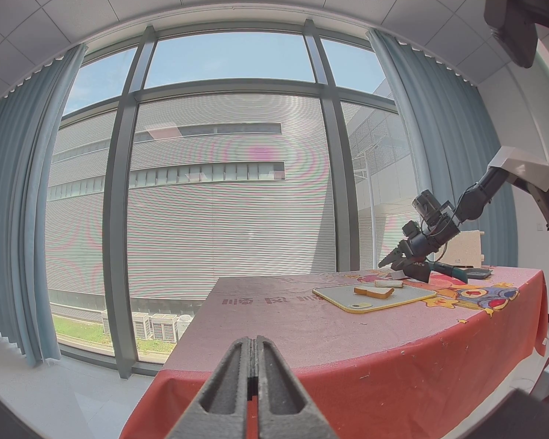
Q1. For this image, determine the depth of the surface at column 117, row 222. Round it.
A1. 99 centimetres

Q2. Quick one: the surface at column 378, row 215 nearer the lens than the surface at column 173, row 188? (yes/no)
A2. no

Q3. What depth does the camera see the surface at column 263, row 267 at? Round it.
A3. 121 centimetres

